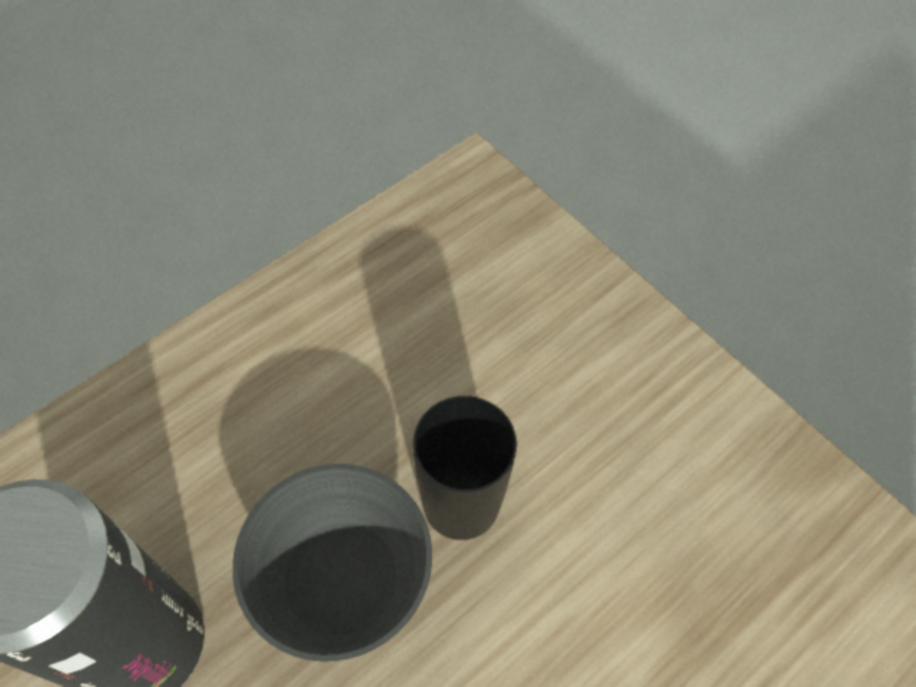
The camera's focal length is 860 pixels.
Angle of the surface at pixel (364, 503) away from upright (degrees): 27°
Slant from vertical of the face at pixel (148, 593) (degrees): 0°
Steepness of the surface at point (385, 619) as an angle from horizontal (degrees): 62°
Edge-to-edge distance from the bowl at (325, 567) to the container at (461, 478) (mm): 5 mm
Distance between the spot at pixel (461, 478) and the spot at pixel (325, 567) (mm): 74 mm
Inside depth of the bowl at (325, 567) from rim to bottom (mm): 37 mm
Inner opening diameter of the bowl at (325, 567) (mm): 76 mm
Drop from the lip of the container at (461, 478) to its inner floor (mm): 64 mm
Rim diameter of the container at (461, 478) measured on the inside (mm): 40 mm
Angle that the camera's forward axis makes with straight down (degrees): 30°
